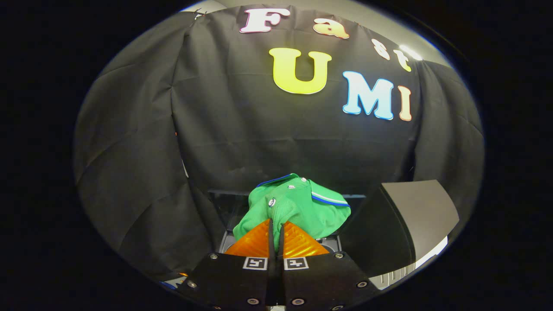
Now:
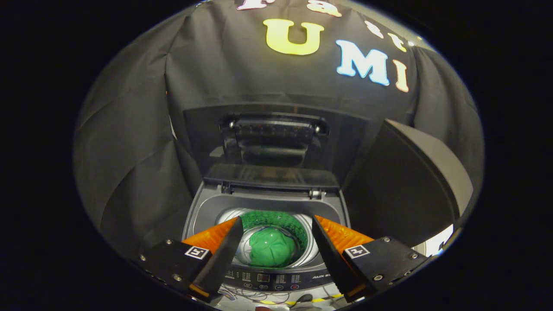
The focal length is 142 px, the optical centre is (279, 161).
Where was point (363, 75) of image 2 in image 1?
[368, 112]
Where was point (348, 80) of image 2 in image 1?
[353, 119]
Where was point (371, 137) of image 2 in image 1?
[373, 171]
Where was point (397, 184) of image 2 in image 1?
[383, 237]
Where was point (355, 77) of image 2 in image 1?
[360, 115]
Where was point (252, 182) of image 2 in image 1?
hidden
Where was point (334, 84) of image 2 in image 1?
[340, 124]
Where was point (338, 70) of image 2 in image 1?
[344, 108]
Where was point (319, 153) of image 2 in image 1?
hidden
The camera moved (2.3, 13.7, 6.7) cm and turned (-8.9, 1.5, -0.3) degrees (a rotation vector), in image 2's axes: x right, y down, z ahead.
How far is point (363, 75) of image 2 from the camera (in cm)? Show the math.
Match in image 1: (368, 112)
Lens distortion: too large to triangulate
Estimated depth ≈ 54.7 cm
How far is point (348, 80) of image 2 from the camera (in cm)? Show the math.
Match in image 1: (353, 119)
Lens distortion: too large to triangulate
Estimated depth ≈ 58.3 cm
